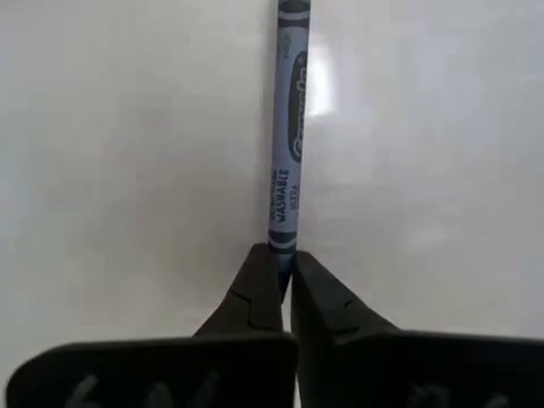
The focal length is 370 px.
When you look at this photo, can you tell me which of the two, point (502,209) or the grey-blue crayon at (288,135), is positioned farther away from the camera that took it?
point (502,209)
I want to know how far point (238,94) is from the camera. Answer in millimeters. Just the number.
110
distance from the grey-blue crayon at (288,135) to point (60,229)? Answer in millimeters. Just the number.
72
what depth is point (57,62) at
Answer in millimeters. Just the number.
99
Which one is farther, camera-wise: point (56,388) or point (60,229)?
point (60,229)
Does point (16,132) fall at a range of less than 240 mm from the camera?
yep
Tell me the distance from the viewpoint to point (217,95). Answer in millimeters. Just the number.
109
